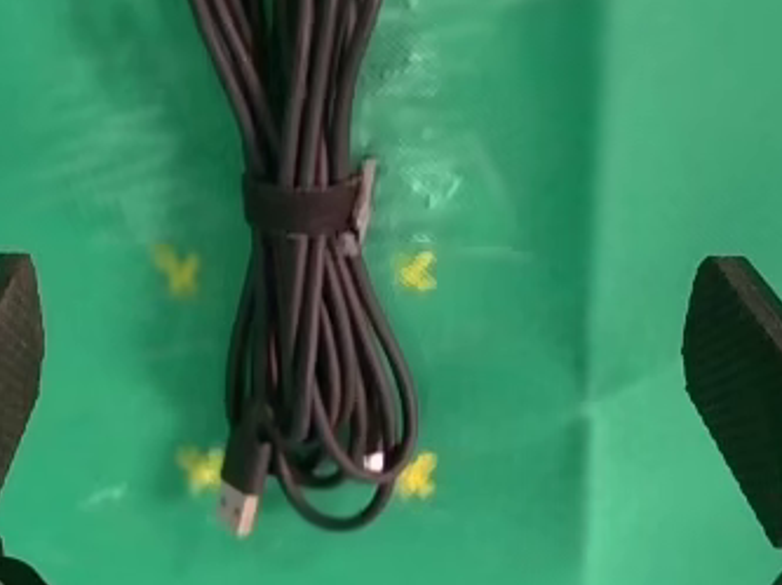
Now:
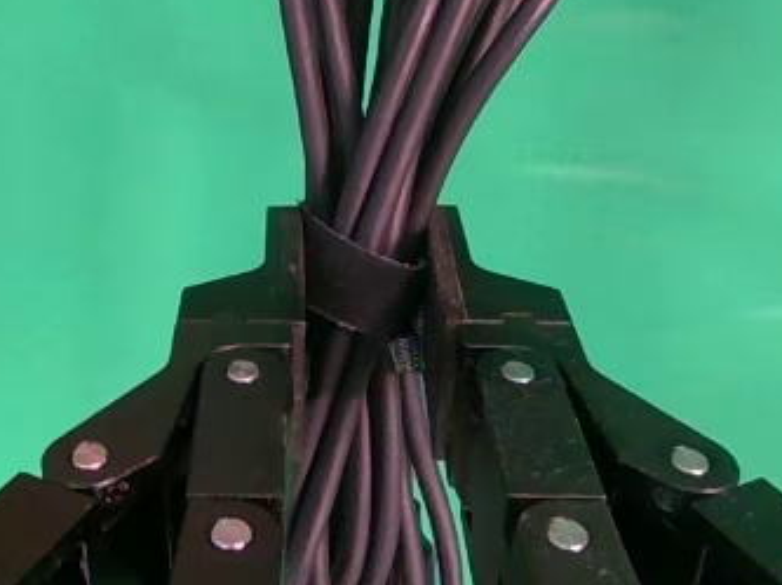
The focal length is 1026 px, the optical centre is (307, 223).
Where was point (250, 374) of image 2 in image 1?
on the gripper
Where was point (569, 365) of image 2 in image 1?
on the gripper
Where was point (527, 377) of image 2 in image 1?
on the gripper
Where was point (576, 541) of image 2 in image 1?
on the gripper
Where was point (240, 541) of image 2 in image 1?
on the gripper
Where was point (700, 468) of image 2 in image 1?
on the gripper
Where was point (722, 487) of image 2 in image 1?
on the gripper
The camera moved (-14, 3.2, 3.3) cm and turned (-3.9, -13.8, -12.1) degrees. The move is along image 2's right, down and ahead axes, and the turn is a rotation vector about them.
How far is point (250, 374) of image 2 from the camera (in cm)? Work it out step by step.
In image 1: it moves with the camera, so can't triangulate
Depth by eye: about 12.1 cm
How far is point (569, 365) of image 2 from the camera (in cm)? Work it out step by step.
In image 1: it moves with the camera, so can't triangulate
Depth by eye: about 12.5 cm
